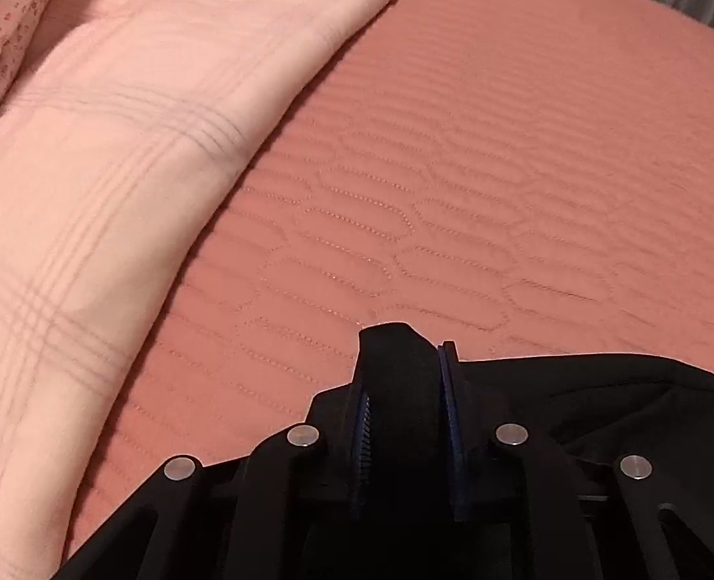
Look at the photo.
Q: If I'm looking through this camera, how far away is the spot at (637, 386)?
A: 6.5 inches
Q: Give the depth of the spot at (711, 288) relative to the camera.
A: 8.0 inches
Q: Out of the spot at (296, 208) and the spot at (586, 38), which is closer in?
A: The spot at (296, 208)
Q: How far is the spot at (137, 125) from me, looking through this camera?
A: 8.2 inches
